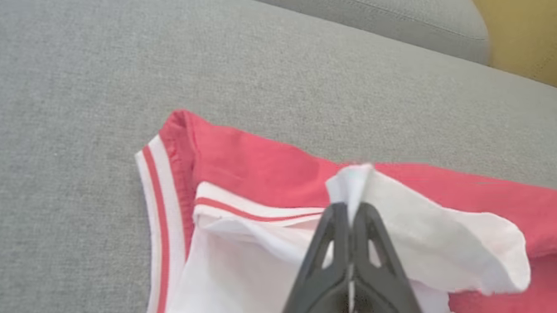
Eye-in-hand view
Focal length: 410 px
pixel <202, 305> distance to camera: 17.4cm
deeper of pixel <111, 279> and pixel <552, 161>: pixel <552, 161>
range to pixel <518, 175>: 30.4cm
